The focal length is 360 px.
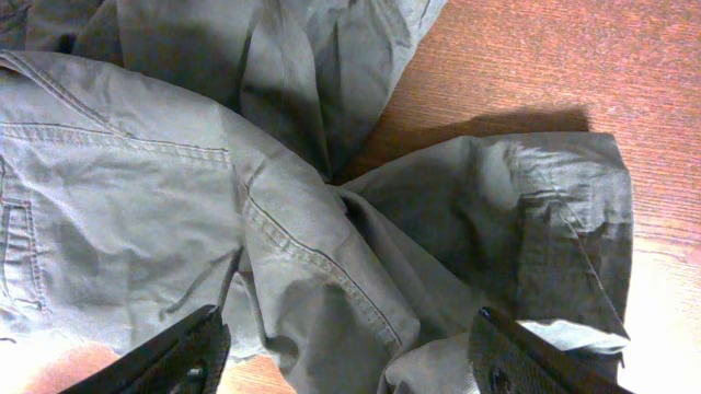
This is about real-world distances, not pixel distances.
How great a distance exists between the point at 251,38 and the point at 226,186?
0.088 meters

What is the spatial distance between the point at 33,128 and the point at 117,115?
0.064 metres

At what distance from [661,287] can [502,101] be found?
0.169m

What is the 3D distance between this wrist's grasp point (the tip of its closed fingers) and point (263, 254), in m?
0.091

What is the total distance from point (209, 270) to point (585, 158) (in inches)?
9.23

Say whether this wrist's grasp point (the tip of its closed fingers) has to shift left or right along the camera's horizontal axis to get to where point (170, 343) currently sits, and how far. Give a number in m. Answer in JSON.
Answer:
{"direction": "left", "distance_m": 0.035}

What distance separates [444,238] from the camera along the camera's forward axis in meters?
0.235

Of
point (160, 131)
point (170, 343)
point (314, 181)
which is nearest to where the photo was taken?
point (170, 343)

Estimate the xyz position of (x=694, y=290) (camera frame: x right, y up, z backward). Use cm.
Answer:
(23.5, -6.4, -23.8)

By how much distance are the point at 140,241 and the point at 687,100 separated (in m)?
0.350

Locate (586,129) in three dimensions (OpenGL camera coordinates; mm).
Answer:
(153, 42, -225)

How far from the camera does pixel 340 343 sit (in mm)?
173

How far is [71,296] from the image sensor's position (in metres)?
0.230

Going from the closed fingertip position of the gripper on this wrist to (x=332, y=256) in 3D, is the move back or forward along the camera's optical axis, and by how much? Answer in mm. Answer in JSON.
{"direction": "forward", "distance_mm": 65}

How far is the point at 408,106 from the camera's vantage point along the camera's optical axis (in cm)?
23.6

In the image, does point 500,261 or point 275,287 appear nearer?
point 275,287

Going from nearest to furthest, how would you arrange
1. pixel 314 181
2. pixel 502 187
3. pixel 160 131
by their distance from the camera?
pixel 314 181 < pixel 160 131 < pixel 502 187

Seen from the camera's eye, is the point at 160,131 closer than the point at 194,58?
Yes

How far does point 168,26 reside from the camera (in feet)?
0.707

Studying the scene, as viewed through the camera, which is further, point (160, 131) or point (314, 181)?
point (160, 131)

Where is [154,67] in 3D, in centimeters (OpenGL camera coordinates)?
(-12.0, 8.0, -22.0)

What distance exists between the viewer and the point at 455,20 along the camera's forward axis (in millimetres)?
220

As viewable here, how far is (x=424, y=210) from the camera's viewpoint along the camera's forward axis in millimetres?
233

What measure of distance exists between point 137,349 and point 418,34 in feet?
0.624

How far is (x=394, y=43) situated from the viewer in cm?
19.4

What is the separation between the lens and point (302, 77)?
0.205 metres

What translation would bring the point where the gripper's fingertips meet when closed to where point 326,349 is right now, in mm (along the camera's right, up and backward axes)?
(-10, -41, -79)
